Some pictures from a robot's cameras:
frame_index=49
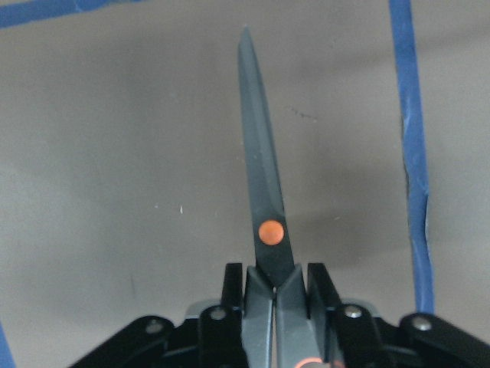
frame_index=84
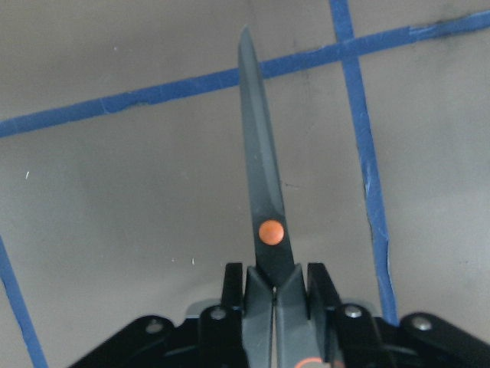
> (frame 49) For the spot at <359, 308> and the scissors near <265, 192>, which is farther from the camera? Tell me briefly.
That's the scissors near <265, 192>.
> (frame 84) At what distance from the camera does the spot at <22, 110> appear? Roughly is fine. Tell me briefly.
22 cm from the camera.
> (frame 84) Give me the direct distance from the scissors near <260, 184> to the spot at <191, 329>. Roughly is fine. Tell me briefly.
Approximately 6 cm.
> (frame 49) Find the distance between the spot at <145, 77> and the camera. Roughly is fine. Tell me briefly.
Its depth is about 18 cm.
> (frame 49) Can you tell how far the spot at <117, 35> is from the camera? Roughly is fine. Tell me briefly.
Maybe 17 cm.
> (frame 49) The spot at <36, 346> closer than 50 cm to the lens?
Yes.
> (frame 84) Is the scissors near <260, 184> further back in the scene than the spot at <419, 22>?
No.
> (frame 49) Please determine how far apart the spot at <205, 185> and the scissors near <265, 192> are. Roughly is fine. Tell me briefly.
Just about 5 cm.
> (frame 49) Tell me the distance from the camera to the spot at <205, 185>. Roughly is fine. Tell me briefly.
The spot at <205, 185> sits about 19 cm away.
